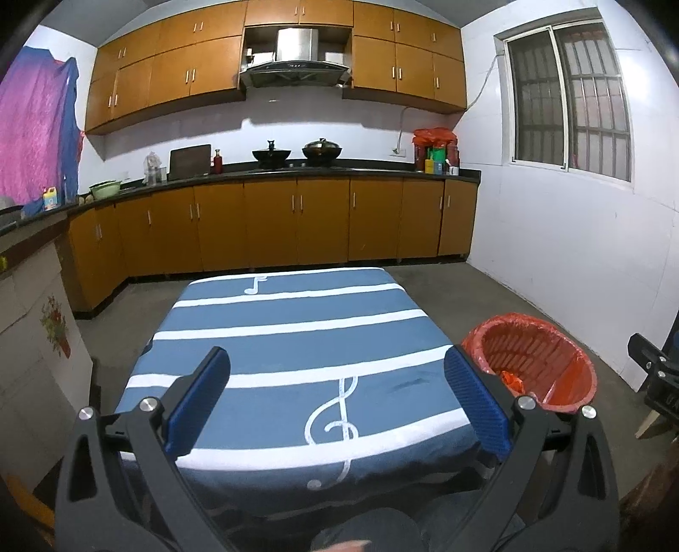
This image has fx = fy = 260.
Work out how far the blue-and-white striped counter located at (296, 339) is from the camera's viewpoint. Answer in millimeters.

426 millimeters

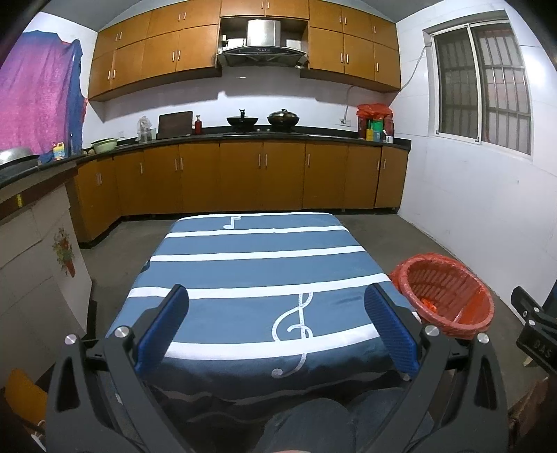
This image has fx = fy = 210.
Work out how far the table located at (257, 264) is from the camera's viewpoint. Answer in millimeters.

457 millimeters

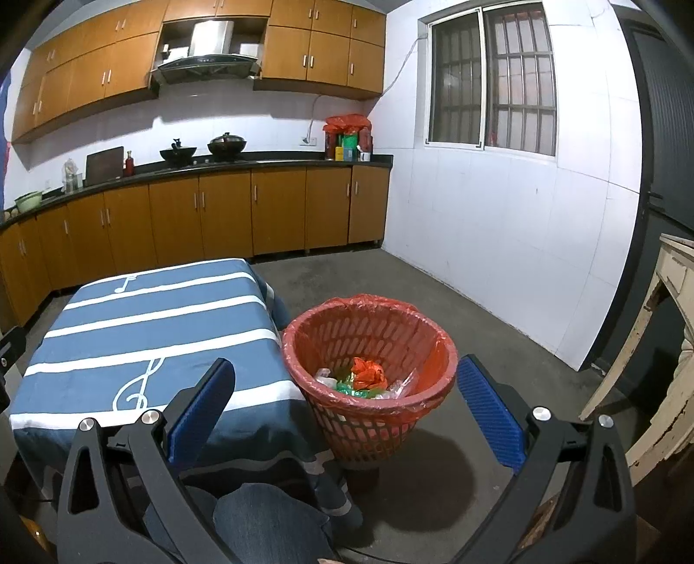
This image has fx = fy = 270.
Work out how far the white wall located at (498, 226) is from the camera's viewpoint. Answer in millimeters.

1335 millimeters

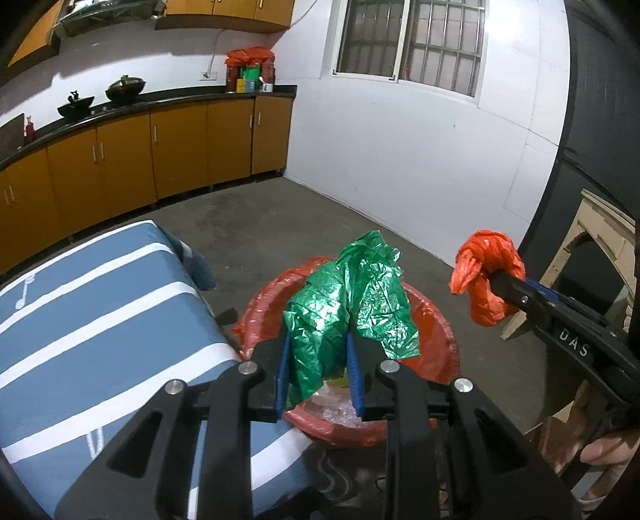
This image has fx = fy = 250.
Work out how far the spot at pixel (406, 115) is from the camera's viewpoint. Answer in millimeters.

1176 millimeters

